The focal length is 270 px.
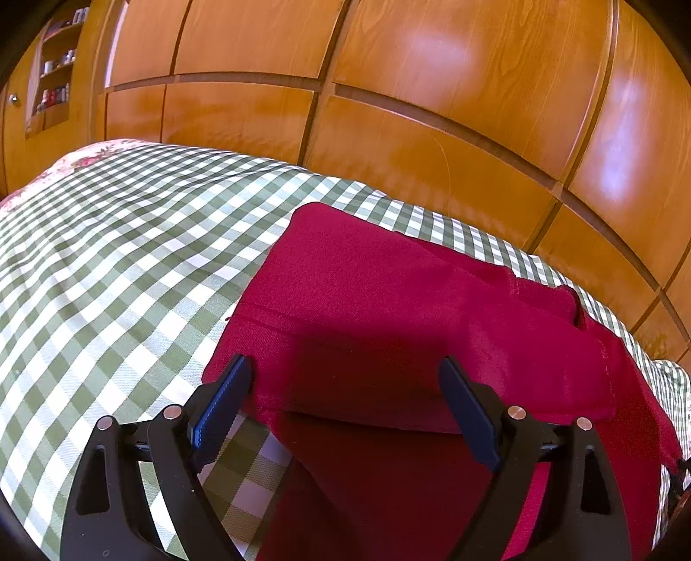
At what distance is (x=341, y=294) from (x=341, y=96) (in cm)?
33.1

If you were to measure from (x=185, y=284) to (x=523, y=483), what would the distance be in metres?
0.19

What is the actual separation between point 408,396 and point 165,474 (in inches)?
4.05

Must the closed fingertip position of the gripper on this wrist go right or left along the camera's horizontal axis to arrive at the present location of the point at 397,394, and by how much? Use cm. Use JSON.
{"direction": "right", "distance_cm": 2.4}

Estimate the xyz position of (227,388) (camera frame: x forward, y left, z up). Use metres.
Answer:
(0.084, 0.042, -0.036)

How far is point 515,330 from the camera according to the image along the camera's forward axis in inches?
6.07

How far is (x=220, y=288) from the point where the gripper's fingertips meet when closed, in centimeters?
9.0

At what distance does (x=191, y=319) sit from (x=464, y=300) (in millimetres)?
166

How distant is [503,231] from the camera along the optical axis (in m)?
0.35

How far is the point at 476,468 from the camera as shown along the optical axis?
0.09 m

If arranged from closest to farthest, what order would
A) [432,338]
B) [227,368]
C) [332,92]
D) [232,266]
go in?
[227,368], [432,338], [232,266], [332,92]

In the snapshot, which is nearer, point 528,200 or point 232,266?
point 232,266

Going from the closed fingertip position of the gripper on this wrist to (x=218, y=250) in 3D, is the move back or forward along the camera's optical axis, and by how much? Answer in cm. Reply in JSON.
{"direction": "forward", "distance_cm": 4.9}

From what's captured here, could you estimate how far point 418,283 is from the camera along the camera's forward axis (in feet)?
0.52

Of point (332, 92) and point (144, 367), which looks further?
point (332, 92)

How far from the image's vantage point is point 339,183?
0.31 metres

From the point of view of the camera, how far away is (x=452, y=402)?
0.10 meters

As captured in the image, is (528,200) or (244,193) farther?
(528,200)

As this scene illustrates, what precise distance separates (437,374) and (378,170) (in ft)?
1.07

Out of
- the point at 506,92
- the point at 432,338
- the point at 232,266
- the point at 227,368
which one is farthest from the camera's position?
the point at 506,92

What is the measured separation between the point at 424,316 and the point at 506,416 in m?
0.08

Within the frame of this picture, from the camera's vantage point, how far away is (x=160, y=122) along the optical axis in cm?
39.0

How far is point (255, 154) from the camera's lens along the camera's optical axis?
0.39 metres

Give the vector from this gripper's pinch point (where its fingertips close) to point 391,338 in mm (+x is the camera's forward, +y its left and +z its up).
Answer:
(0, -23, 9)

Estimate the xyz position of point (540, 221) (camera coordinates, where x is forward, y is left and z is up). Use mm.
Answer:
(319, -302, 104)

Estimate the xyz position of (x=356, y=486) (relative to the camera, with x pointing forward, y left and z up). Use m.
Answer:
(0.085, -0.004, -0.080)

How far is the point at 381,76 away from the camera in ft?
0.91
